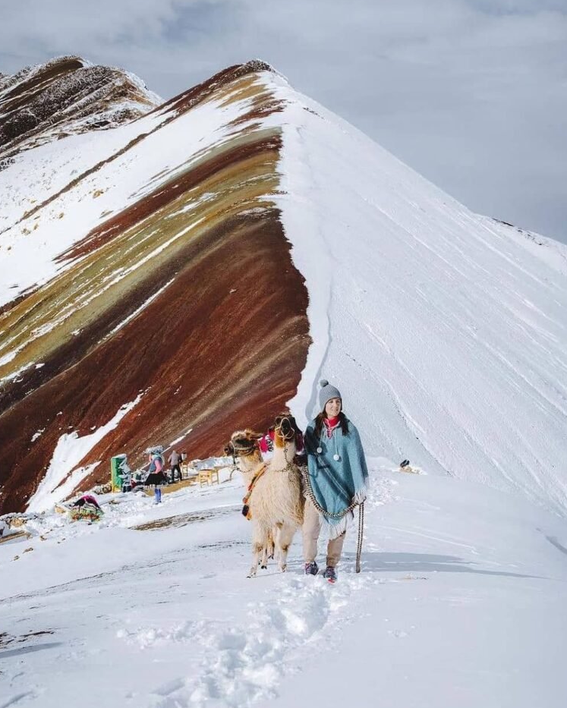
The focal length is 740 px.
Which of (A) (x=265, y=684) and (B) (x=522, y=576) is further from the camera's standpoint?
(B) (x=522, y=576)

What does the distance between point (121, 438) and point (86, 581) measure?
14.4 meters

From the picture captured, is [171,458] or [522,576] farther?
[171,458]

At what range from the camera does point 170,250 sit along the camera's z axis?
34.7m

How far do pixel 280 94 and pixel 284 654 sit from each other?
231 ft

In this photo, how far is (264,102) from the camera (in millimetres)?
67812

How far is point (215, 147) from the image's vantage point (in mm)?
55625

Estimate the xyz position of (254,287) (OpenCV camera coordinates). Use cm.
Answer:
(-101, -232, 2585)

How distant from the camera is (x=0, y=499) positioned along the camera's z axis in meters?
24.9

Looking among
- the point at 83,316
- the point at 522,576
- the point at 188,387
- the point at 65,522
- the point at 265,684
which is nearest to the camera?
the point at 265,684

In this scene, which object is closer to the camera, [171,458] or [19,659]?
[19,659]

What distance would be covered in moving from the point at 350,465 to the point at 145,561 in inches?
142

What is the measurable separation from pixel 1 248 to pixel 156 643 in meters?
68.5

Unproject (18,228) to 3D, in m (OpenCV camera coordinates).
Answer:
(-26.33, -12.45, 72.98)

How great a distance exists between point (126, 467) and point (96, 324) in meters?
14.4

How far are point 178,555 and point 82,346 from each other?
75.5 feet

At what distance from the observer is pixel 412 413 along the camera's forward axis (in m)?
19.9

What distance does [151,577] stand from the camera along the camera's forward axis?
829cm

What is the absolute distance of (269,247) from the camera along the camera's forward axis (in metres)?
28.7

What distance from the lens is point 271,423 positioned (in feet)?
55.8

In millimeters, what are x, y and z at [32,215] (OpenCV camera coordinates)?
(-26117, -14439, 76327)

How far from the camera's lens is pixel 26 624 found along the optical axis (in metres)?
6.56

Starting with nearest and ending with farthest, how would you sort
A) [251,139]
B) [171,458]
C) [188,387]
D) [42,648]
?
[42,648]
[171,458]
[188,387]
[251,139]
